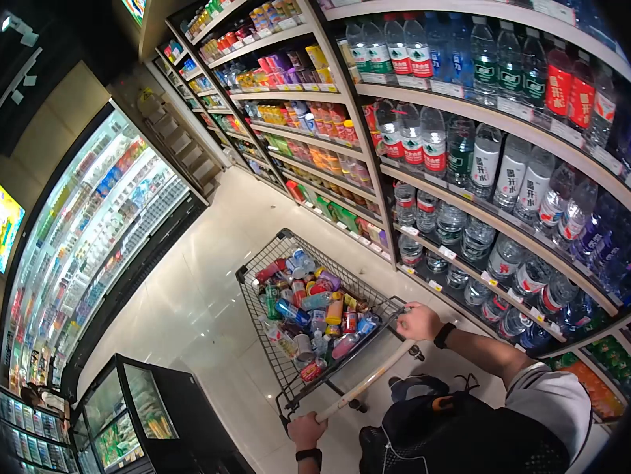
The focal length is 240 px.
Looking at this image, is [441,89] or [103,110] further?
[103,110]

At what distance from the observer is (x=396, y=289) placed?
1.732 meters

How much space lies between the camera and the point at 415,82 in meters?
0.522

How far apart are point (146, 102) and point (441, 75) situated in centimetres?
284.5

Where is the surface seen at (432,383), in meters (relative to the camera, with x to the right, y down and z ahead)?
(0.344, 0.418, 0.546)

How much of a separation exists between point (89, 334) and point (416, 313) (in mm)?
3738

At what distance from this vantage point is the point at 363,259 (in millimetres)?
1720

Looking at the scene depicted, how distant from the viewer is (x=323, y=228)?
1.957 m

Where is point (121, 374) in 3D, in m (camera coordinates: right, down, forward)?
(-1.150, 0.848, 0.924)

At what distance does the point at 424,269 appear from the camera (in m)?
1.394

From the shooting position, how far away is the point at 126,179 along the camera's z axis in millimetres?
1893

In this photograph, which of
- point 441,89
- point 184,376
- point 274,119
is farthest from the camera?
point 184,376

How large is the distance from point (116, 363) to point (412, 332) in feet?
5.568

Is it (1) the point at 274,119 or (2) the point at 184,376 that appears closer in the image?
(1) the point at 274,119

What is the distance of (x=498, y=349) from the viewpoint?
0.328m

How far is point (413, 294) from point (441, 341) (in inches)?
54.43

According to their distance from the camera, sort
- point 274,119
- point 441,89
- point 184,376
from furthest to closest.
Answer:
point 184,376 → point 274,119 → point 441,89

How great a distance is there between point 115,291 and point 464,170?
3.398 m

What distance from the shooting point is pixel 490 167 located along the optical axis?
0.562 meters

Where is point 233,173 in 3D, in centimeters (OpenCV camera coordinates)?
(-101.2, -79.1, 283.1)

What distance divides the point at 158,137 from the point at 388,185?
2.503 m

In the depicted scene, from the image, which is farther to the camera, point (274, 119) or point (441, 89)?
point (274, 119)

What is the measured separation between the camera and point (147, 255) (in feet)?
7.337
